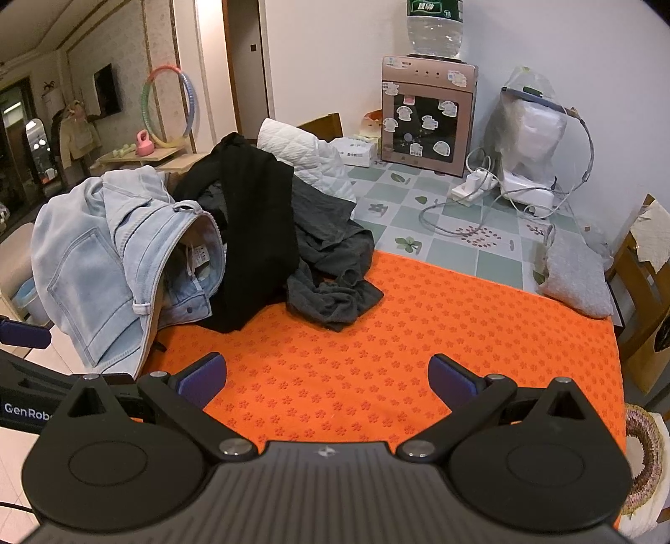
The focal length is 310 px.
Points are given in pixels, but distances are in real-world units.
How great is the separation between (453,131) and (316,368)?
766 mm

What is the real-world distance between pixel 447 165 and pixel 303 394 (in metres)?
0.793

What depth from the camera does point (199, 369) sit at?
104 millimetres

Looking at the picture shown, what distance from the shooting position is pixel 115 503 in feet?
0.107

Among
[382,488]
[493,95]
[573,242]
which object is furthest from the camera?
[493,95]

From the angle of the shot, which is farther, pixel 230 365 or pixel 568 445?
pixel 230 365

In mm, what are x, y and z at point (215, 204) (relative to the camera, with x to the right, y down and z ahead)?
(-197, -134, 505)

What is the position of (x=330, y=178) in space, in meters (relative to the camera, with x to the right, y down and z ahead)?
(0.002, -0.220, 0.635)

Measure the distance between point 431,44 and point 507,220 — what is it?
0.564 meters

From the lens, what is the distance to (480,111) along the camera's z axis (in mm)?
864

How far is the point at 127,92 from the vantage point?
2.495 metres

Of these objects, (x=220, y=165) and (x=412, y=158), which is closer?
(x=220, y=165)

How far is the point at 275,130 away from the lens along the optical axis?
0.608 meters

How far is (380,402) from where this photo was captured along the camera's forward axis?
358 millimetres

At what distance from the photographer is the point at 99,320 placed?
37.1 centimetres

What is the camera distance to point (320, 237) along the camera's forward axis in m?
0.507

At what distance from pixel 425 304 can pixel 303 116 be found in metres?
1.055

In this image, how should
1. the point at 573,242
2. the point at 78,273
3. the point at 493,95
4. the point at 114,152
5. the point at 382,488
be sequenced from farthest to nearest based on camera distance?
the point at 114,152
the point at 493,95
the point at 573,242
the point at 78,273
the point at 382,488

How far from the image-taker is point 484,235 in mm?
622

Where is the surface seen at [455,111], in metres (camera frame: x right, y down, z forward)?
(0.359, -0.481, 0.735)

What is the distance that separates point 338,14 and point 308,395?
48.68 inches

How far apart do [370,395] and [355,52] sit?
113.8cm
